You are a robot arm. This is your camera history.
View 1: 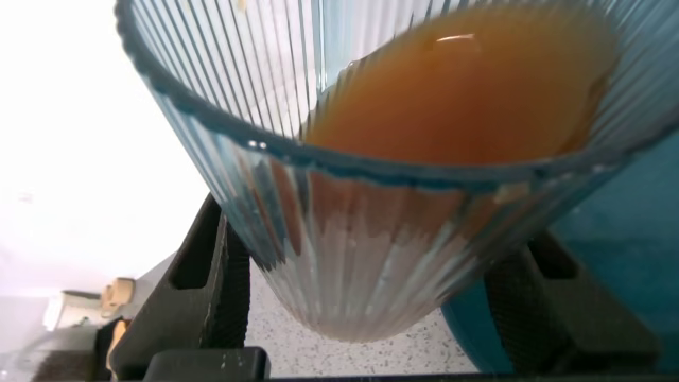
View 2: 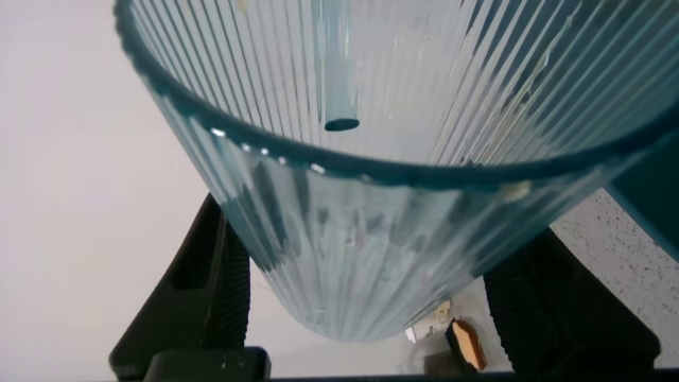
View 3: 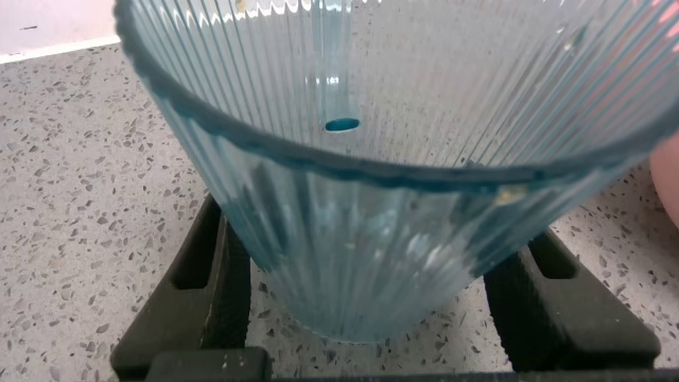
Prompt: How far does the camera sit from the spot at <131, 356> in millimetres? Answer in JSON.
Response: {"value_mm": 64}

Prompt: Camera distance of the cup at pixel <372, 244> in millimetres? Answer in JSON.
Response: {"value_mm": 55}

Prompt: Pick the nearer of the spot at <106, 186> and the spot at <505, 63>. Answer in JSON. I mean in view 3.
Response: {"value": "spot at <505, 63>"}

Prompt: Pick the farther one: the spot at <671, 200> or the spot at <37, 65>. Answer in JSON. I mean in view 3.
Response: {"value": "spot at <37, 65>"}

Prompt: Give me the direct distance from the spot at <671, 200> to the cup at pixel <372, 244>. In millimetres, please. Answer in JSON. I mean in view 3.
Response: {"value_mm": 148}

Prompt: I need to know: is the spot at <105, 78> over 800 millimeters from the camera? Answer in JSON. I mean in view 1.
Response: {"value": false}

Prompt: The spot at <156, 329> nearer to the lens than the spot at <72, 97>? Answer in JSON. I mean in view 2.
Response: {"value": true}

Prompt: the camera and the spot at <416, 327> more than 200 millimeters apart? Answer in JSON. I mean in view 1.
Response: {"value": true}

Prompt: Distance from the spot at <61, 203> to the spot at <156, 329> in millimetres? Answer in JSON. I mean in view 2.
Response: {"value_mm": 612}

